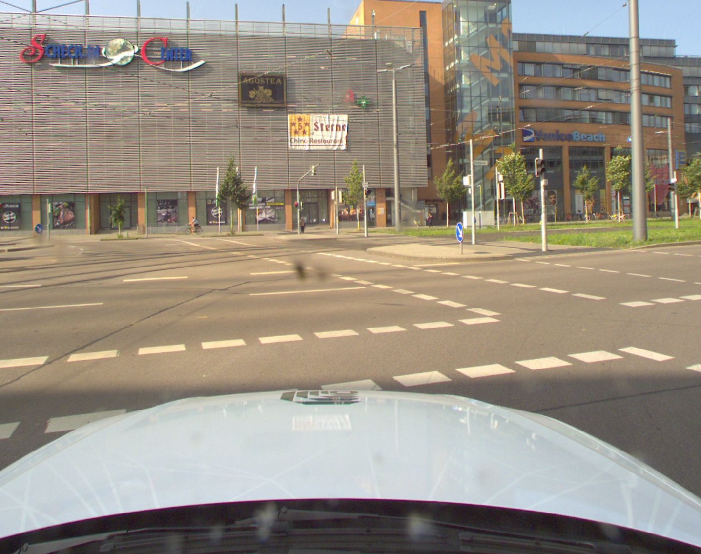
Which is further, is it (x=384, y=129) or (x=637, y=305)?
(x=384, y=129)

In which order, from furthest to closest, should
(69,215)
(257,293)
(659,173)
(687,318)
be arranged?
(659,173) > (69,215) > (257,293) > (687,318)

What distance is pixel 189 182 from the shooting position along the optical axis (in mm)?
49399

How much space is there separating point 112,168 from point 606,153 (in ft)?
218

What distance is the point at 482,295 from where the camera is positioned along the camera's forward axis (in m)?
8.64

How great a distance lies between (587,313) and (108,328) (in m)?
6.66

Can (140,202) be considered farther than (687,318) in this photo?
Yes

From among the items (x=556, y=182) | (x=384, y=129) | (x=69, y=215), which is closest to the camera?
(x=69, y=215)

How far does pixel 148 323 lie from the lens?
251 inches

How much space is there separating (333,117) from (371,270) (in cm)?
4385

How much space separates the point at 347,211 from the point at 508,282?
4545cm

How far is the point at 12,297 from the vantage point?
847 cm

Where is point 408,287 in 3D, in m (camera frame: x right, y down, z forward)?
(1.09, 0.16, 9.52)

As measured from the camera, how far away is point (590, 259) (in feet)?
46.0

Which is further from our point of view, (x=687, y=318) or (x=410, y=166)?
(x=410, y=166)

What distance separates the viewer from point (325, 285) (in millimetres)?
9792

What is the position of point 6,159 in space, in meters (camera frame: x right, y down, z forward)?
(-35.57, -11.76, 44.88)

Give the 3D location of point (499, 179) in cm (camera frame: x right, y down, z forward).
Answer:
(1012, -674, 3307)

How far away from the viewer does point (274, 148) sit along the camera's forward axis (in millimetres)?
51403

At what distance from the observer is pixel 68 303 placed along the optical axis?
7.80m

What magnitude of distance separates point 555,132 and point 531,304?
218ft

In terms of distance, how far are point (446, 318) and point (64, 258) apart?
16.4m

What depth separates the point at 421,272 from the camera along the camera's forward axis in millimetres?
11696
